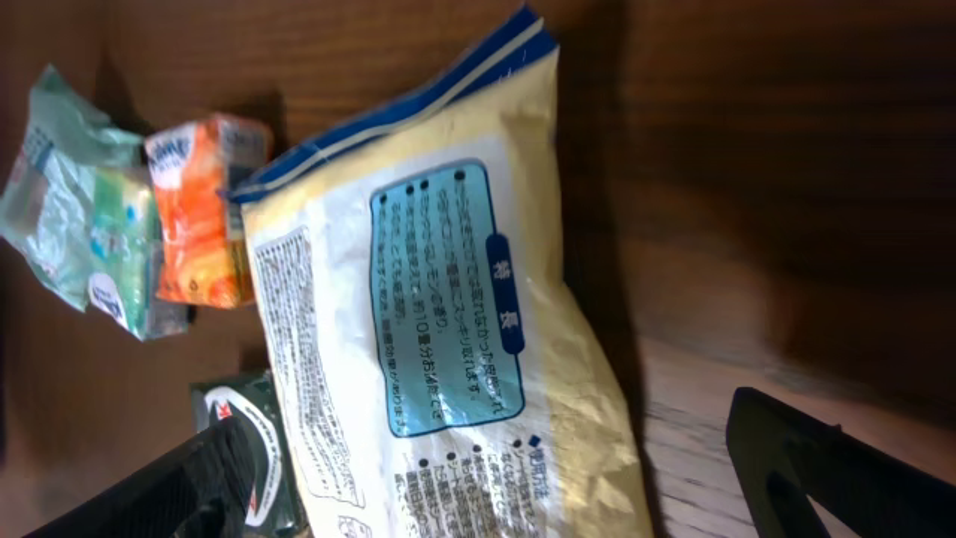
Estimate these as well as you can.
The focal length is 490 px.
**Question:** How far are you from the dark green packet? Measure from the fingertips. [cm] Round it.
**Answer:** The distance from the fingertips to the dark green packet is 13 cm.

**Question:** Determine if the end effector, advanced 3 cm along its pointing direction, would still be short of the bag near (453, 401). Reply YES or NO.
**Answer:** NO

